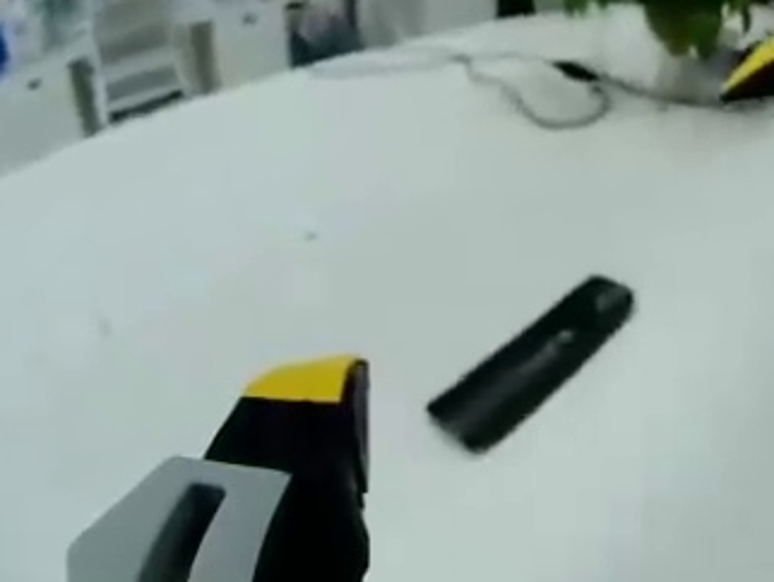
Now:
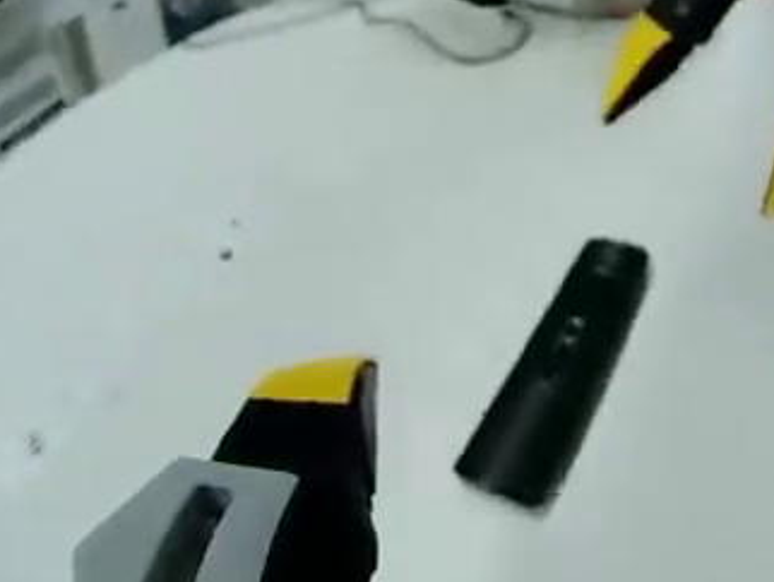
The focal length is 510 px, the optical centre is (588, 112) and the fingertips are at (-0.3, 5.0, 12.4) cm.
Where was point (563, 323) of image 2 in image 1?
[554, 333]
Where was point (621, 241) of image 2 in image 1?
[619, 282]
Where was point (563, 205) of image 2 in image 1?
[590, 249]
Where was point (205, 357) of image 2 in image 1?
[246, 328]
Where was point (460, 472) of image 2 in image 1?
[434, 410]
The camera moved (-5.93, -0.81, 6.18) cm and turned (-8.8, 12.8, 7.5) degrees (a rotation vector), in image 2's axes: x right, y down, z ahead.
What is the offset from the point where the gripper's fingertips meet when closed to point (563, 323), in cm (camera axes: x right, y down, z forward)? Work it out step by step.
Match in image 1: (554, 333)
Lens distortion: large, but it mostly cancels out here
With the camera's turn undone = (554, 333) rotated by (8.8, -12.8, -7.5) degrees = (465, 261)
Disparity in x = 465 - 563 = -98 px
Pixels from centre = 465 - 588 = -123 px
Depth = (focal length * move right - pixels from centre * move ahead) / disparity = (510 * (-5.93) - (-123) * 6.18) / (-98) = (-3024.3 - (-760.14)) / (-98) = -2264.16 / (-98) = 23.1 cm
Right of the camera ~ -1.2 cm
Down from the camera ~ 10.2 cm
Offset = (right, down, depth) - fingertips = (-1.2, 10.2, 23.1) - (-0.3, 5.0, 12.4) = (-0.9, 5.2, 10.7) cm
Between the fingers? no
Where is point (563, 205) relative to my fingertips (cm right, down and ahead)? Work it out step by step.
Match in image 1: (590, 249)
Lens distortion: small
With the camera's turn undone = (590, 249) rotated by (8.8, -12.8, -7.5) degrees = (489, 176)
Disparity in x = 489 - 563 = -74 px
Pixels from centre = 489 - 588 = -99 px
Depth = (focal length * move right - pixels from centre * move ahead) / disparity = (510 * (-5.93) - (-99) * 6.18) / (-74) = (-3024.3 - (-611.82)) / (-74) = -2412.48 / (-74) = 32.6 cm
Right of the camera = (x - centre x) * depth / focal length = (563 - 588) * 32.6 / 510 = -1.6 cm
Down from the camera = (y - centre y) * depth / focal length = (205 - 112) * 32.6 / 510 = 5.9 cm
Offset = (right, down, depth) - fingertips = (-1.6, 5.9, 32.6) - (-0.3, 5.0, 12.4) = (-1.3, 0.9, 20.2) cm
Between the fingers? no
